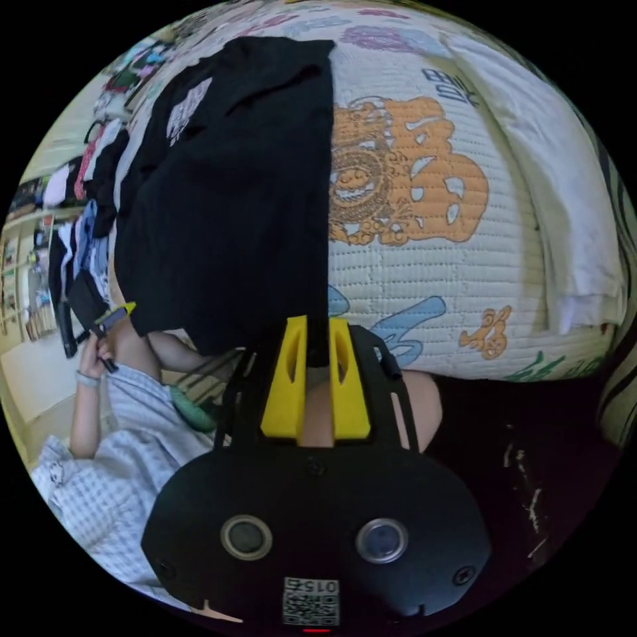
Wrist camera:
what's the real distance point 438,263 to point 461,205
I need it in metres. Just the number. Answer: 0.059
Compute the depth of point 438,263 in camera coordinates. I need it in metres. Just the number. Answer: 0.131
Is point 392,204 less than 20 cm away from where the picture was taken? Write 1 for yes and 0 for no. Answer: 1
